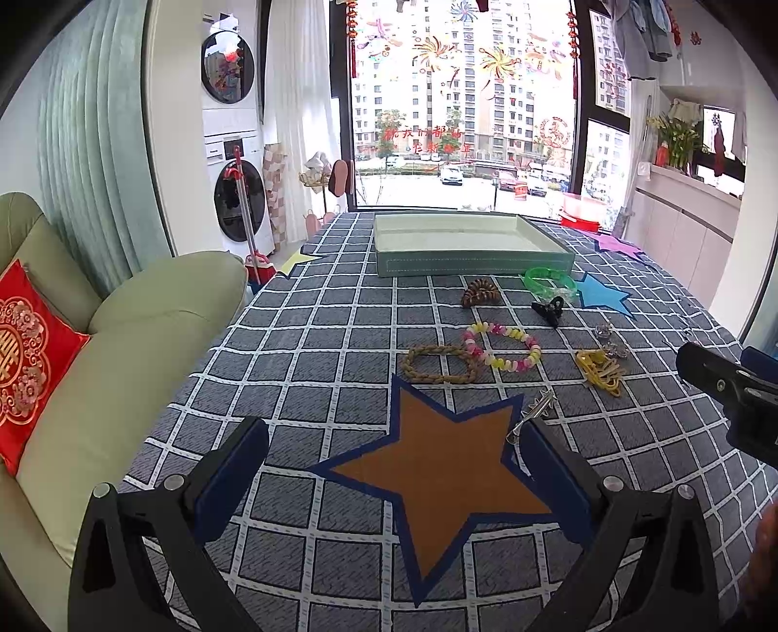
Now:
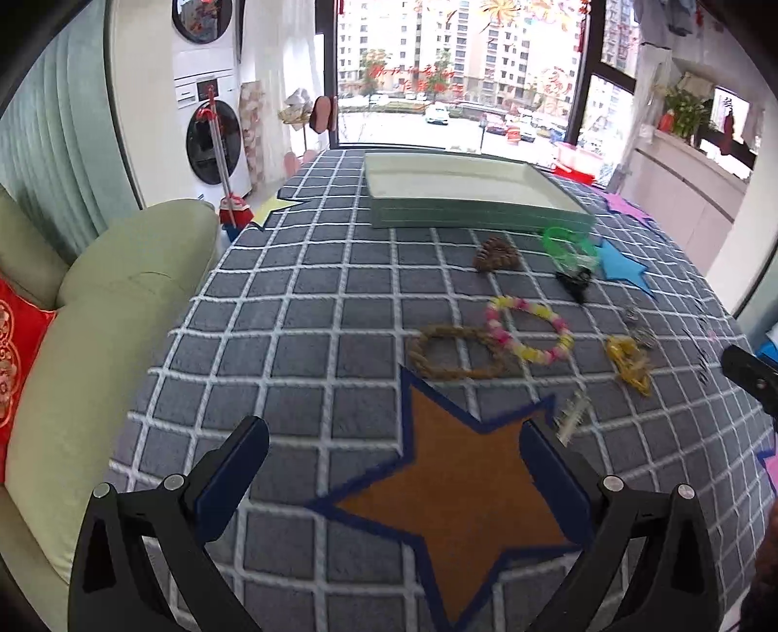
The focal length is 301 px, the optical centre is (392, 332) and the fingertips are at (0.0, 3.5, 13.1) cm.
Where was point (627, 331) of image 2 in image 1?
[599, 346]
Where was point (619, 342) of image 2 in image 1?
[588, 354]
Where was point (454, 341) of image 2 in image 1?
[438, 357]
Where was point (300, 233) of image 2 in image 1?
[319, 281]
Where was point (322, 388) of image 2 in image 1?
[331, 388]
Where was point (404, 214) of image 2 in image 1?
[404, 264]
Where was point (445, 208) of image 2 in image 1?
[439, 258]
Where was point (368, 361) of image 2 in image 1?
[368, 370]
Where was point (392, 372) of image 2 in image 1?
[386, 378]
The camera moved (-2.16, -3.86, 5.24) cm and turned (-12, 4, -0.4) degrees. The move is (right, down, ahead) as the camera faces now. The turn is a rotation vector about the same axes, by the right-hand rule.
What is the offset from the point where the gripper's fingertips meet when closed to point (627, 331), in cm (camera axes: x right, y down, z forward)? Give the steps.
Match in image 1: (599, 346)
Lens distortion: too large to triangulate
Estimated depth ≈ 21.8 cm
Right of the camera ≈ 22.0 cm
Down from the camera ≈ -0.1 cm
From the fingertips = (right, down, depth) - fingertips = (22.0, -0.1, 21.8) - (0.0, 3.5, 13.1) = (22.0, -3.6, 8.7) cm
Between the fingers? no
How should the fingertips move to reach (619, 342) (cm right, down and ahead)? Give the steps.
Match in image 1: (588, 354)
Lens distortion: too large to triangulate
Estimated depth ≈ 19.9 cm
Right of the camera ≈ 19.0 cm
Down from the camera ≈ 0.9 cm
From the fingertips = (right, down, depth) - fingertips = (19.0, 0.9, 19.9) - (0.0, 3.5, 13.1) = (19.0, -2.6, 6.8) cm
Between the fingers? no
